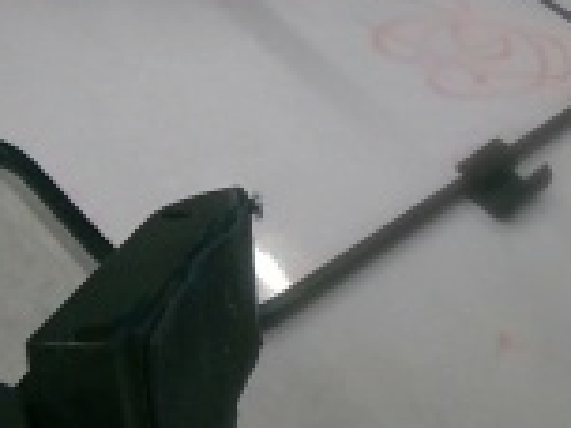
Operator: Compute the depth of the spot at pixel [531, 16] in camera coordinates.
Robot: 246 millimetres
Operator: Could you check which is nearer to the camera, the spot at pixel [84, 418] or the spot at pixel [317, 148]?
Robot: the spot at pixel [84, 418]
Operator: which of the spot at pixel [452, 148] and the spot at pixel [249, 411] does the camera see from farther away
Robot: the spot at pixel [452, 148]
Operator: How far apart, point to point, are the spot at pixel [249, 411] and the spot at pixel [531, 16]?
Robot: 155 millimetres
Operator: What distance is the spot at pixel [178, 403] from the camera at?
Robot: 77 millimetres
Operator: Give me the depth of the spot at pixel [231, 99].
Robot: 213 millimetres
